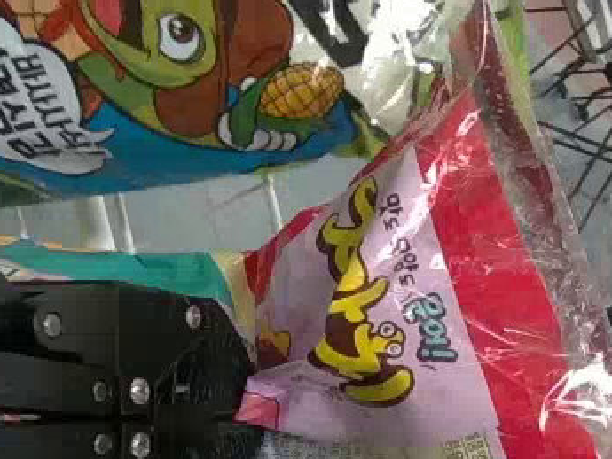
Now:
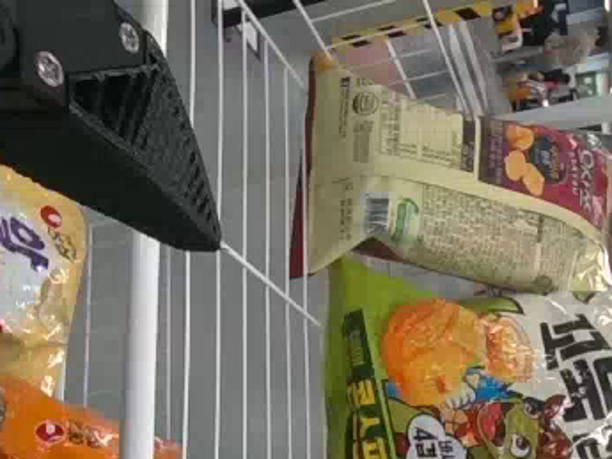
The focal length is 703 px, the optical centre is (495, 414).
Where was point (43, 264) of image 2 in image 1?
out of view
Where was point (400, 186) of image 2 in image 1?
out of view
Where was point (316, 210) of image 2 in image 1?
out of view
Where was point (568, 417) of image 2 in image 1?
out of view
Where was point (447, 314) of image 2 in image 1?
out of view
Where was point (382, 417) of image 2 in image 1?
out of view
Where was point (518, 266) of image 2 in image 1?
out of view
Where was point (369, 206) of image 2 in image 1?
out of view
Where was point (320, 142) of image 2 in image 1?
out of view
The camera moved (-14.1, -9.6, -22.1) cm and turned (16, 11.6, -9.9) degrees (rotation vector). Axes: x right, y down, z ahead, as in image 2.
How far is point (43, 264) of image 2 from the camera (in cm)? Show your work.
Match in image 1: out of view, so can't triangulate
Depth ≈ 49.6 cm
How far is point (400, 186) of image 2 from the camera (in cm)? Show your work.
Match in image 1: out of view, so can't triangulate
Depth ≈ 44.1 cm
